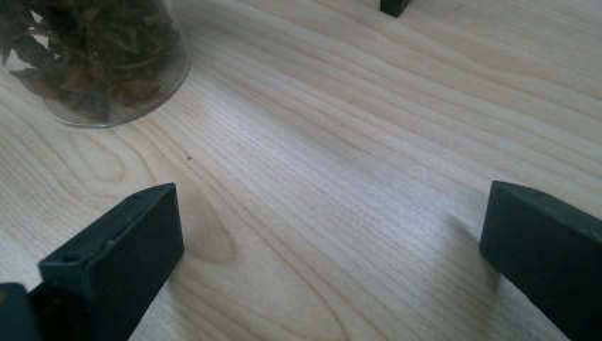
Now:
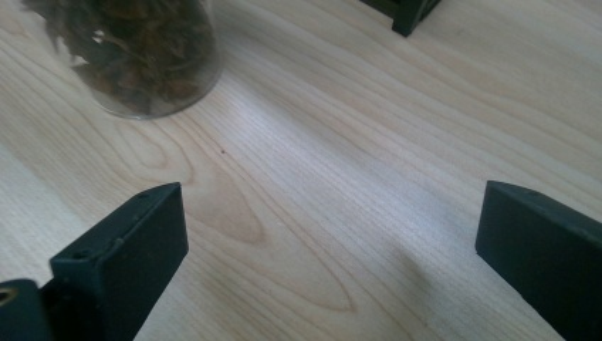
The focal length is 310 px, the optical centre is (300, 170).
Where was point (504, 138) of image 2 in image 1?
[521, 120]
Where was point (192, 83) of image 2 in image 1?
[154, 83]
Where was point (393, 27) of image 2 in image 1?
[381, 7]
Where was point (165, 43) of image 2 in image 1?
[109, 36]
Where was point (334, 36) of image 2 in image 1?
[315, 22]
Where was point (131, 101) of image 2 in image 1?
[81, 107]
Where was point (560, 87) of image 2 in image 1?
[582, 57]
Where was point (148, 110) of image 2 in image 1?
[105, 117]
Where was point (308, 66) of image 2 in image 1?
[286, 56]
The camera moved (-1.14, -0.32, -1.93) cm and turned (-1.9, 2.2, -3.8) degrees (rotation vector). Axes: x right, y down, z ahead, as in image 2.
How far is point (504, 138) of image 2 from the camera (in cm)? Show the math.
Match in image 1: (521, 120)
Lens distortion: small
With the camera's turn undone = (521, 120) rotated by (1.9, -2.2, 3.8) degrees = (508, 125)
Parallax in y = 125 − 138 = -13 px
Pixels from centre = 125 − 170 = -45 px
Depth = (focal length × move down − pixels from centre × move ahead) / parallax = (310 × (-0.32) − (-45) × (-1.93)) / (-13) = (-99.2 − 86.85) / (-13) = -186.05 / (-13) = 14.3 cm
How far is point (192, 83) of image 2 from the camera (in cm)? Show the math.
Match in image 1: (154, 83)
Lens distortion: small
With the camera's turn undone = (154, 83) rotated by (1.9, -2.2, 3.8) degrees = (144, 60)
Parallax in x = 144 − 192 = -48 px
Pixels from centre = 144 − 300 = -156 px
Depth = (focal length × move right − pixels from centre × move ahead) / parallax = (310 × (-1.14) − (-156) × (-1.93)) / (-48) = (-353.4 − 301.08) / (-48) = -654.48 / (-48) = 13.6 cm
